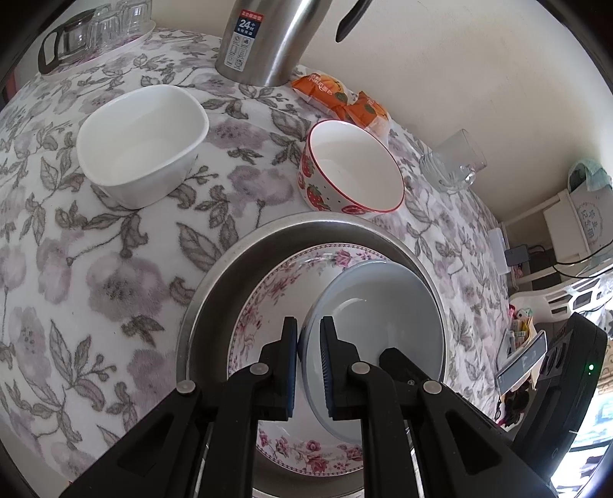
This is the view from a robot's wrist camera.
(1) Can you tell how much farther the camera is from point (470, 168) than from point (299, 432)? Answer in millimetres. Number only.
Solution: 159
(2) Camera-to-white square bowl at (142, 142) range? Answer in millimetres. Number only.
Solution: 175
(3) How much further away from here is point (411, 232) than point (235, 185)? Answer in millimetres. Number only.
Solution: 90
(4) Give me the depth of point (139, 242). Answer in millimetres. Number only.
Solution: 160
(5) Measured from the camera, is point (200, 400) farther than point (287, 63)? True or false?
Solution: false
(6) Roughly how far is the white square bowl at (142, 142) from point (470, 168) in the actual scene? Answer in millimetres. Number only.
Solution: 462
